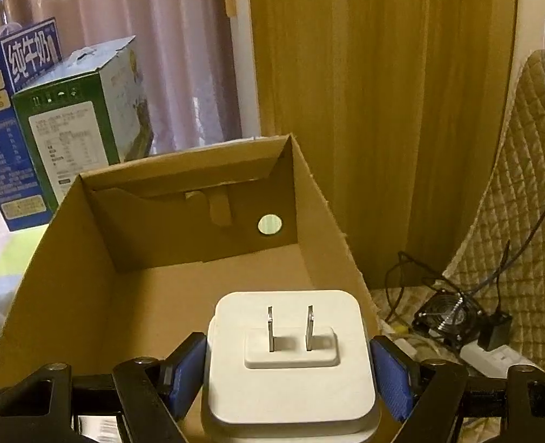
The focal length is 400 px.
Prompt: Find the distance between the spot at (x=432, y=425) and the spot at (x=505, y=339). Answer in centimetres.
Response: Roughly 70.1 cm in a straight line.

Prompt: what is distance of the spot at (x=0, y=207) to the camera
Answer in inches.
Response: 19.7 in, roughly.

